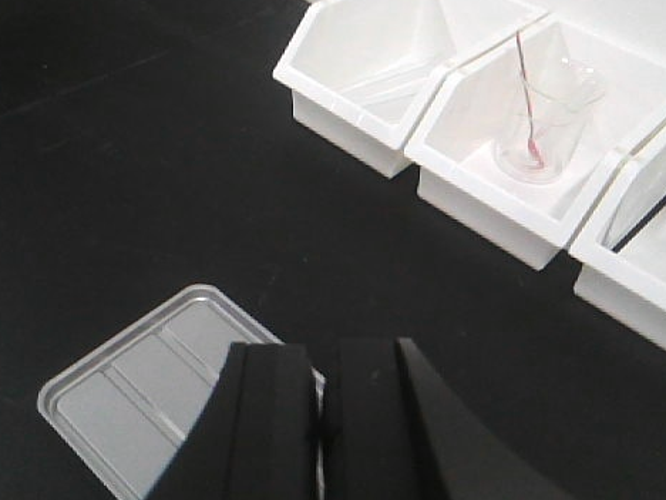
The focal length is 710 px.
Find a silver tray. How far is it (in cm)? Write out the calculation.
Pixel: (137, 388)
Endpoints: (81, 458), (221, 292)
Size in the image = √((221 - 81)² + (458 - 292)²) = 217 px
Physical size ≈ 14.5 cm
Depth = focal length · physical size / size in the image = 710 · 14.5 / 217 = 47.4 cm
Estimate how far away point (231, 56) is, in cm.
79.7
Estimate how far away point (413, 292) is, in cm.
55.3
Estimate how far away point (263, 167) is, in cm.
65.5
